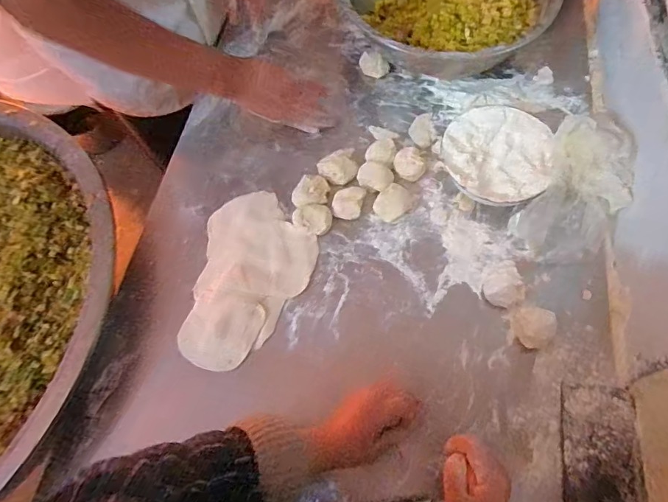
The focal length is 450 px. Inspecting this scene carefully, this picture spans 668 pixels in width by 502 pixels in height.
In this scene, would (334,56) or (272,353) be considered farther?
(334,56)

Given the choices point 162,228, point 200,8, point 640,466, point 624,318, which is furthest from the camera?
point 200,8

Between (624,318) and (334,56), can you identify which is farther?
(334,56)

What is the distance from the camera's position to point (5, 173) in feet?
2.54

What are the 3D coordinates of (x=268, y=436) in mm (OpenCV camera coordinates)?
(-66, 192, 479)

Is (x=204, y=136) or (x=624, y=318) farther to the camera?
(x=204, y=136)

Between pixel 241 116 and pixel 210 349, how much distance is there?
374 mm

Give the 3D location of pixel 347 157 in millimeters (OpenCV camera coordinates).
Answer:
(24, -154, 727)

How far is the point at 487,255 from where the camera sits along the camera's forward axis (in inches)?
25.30

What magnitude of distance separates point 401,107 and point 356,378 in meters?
0.47

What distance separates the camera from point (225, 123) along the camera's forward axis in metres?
0.74

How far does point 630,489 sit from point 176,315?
0.62m

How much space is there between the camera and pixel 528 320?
57.8cm

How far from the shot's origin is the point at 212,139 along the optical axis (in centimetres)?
73.5

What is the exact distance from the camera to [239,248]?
0.68 metres

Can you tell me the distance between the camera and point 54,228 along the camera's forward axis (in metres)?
0.71

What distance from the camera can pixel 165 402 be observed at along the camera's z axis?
0.61 m

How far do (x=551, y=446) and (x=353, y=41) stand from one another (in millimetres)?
733

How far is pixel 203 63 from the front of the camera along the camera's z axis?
31.32 inches

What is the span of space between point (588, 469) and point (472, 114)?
50.9 centimetres

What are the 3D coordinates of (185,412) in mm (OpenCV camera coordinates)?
(-188, 205, 599)

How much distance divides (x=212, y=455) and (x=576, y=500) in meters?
0.41

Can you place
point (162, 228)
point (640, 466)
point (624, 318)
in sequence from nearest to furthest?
point (640, 466), point (624, 318), point (162, 228)
